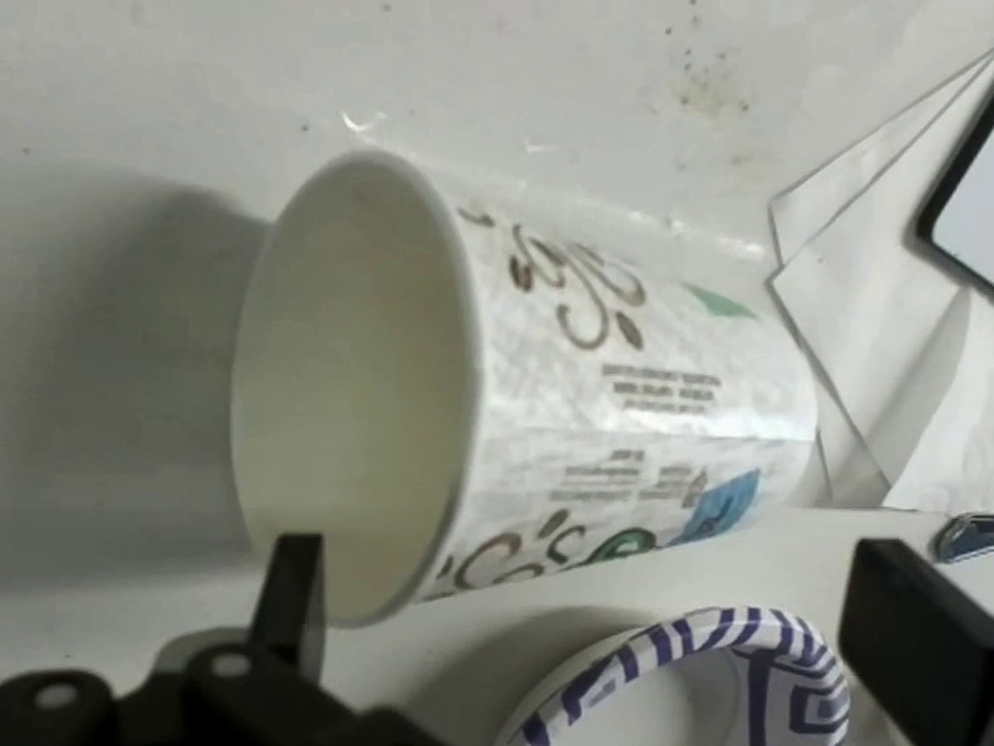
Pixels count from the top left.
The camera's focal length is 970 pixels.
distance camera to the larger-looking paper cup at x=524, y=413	0.153 meters
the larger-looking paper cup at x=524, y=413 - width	0.071 meters
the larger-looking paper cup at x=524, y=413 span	0.114 meters
